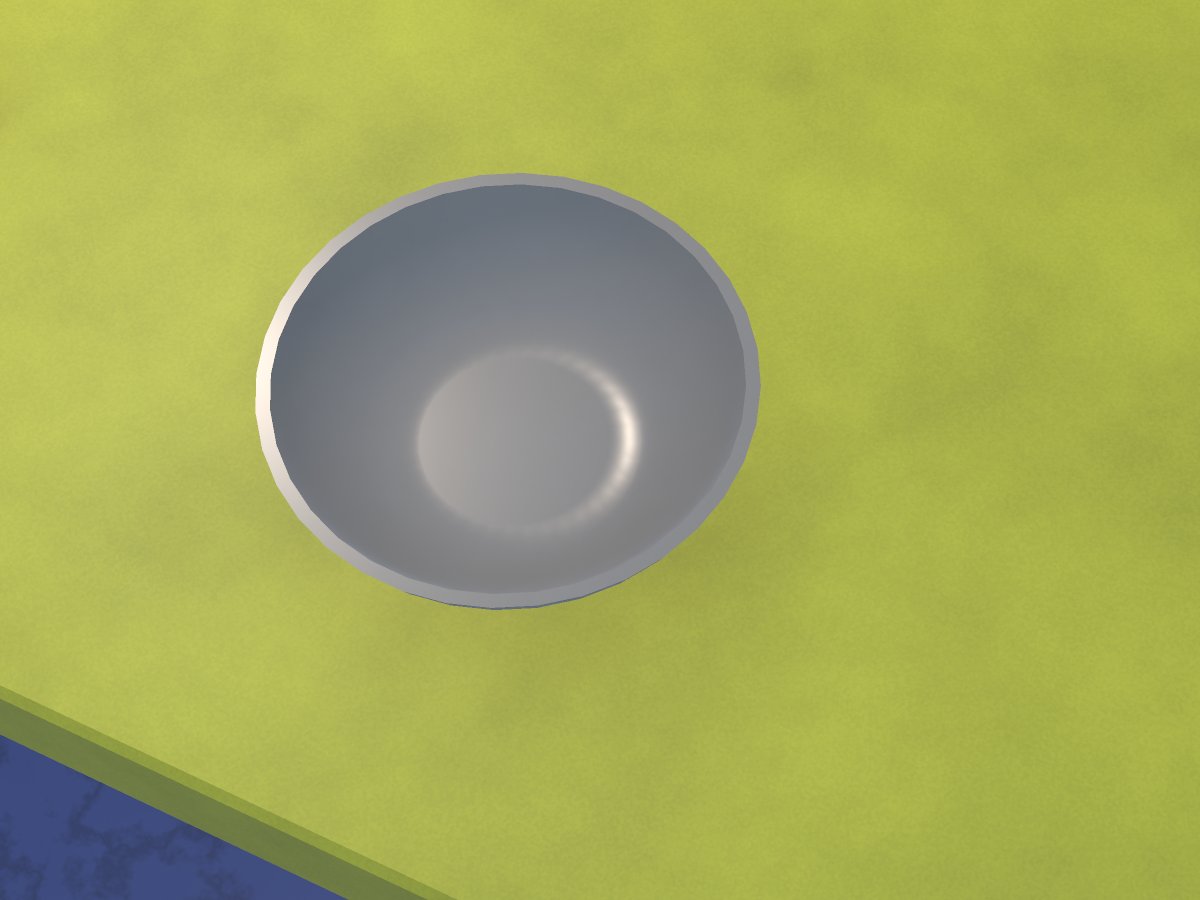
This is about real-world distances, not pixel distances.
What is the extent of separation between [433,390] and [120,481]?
0.229 feet

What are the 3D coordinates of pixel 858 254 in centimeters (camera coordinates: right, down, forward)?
(5.8, -4.4, 56.8)

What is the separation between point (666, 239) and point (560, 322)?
0.107 ft

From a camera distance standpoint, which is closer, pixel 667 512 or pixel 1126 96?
pixel 667 512

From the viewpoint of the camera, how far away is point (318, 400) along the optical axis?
53.5 centimetres

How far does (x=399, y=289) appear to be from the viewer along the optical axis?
1.803 feet

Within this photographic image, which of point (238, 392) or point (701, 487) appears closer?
point (701, 487)

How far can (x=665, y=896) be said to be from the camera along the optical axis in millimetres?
496

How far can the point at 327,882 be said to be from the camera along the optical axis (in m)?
0.523

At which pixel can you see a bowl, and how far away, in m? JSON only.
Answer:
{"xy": [507, 390], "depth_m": 0.548}

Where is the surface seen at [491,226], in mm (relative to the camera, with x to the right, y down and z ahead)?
(-23, -48, 550)

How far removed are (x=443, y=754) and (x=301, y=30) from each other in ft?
0.621

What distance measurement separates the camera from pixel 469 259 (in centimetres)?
55.3

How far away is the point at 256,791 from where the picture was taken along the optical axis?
20.02 inches

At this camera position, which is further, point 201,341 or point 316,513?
point 201,341

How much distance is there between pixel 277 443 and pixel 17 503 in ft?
0.217

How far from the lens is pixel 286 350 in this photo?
0.529 meters

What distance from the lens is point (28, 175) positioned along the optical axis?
584mm
